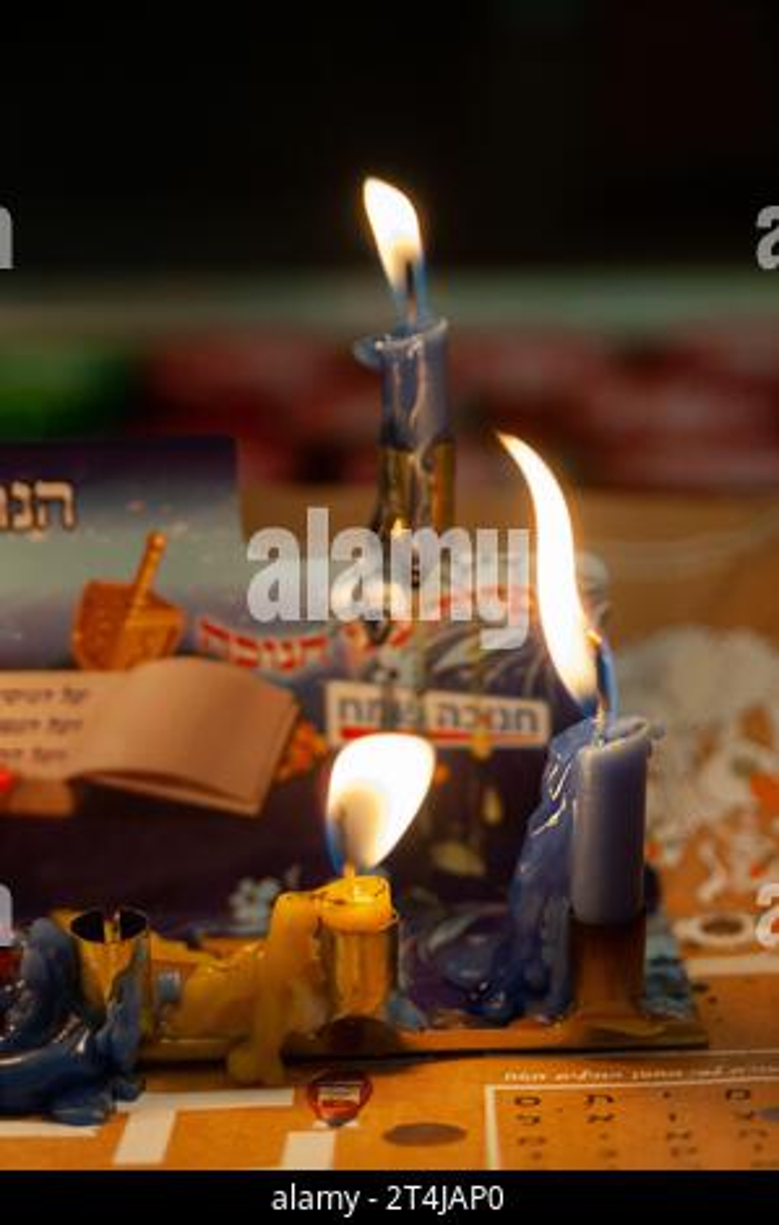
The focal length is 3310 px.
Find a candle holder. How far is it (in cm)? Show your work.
Location: (113, 957)
Edge pixels: (100, 910), (144, 1033)
Size in pixels = sqrt((144 - 100)**2 + (1033 - 910)**2) = 131 px
Physical size ~ 1.8 cm
Distance from the camera = focal length * physical size / size in pixels = 3310 * 1.8 / 131 = 45.5 cm
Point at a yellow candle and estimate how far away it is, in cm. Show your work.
Location: (282, 991)
Edge pixels: (256, 1082), (308, 895)
Size in pixels = sqrt((308 - 256)**2 + (1082 - 895)**2) = 194 px
Physical size ~ 2.8 cm
Distance from the camera = focal length * physical size / size in pixels = 3310 * 2.8 / 194 = 47.8 cm
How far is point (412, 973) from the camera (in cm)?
50.0
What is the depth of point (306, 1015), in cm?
47.0
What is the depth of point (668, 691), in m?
0.58
